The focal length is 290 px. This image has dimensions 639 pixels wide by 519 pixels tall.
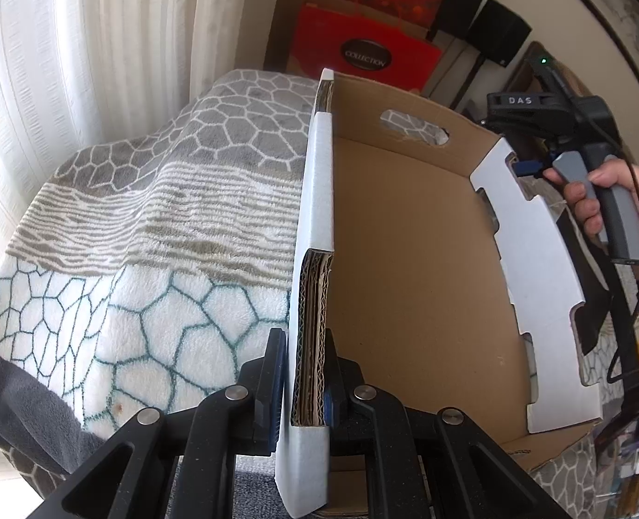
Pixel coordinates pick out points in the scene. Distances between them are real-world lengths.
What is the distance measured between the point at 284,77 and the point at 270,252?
24.1 centimetres

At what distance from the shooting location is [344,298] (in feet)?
0.497

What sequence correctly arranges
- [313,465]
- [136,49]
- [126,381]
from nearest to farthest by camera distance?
[313,465] < [126,381] < [136,49]

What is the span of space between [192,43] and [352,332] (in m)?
0.339

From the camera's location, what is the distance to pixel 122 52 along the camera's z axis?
0.643 ft

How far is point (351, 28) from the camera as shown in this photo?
44.9 cm

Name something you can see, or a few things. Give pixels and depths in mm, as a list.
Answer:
- patterned blanket (140,227): 149 mm
- empty cardboard box (413,264): 175 mm

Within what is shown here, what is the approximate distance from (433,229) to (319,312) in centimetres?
14.7

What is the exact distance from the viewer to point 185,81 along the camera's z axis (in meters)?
0.278

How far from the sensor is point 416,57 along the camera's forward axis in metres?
0.502

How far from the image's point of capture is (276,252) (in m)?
0.164

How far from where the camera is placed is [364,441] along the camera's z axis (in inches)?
2.43

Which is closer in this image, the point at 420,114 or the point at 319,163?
the point at 319,163

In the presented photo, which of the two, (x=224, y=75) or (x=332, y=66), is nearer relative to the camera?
(x=224, y=75)

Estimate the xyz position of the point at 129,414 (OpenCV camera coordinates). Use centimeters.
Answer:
(-8.7, 7.2, 9.6)

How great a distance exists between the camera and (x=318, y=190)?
0.101 metres

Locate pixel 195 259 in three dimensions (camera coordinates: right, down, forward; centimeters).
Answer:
(-6.9, 0.0, 14.8)

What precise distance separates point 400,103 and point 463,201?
103 millimetres
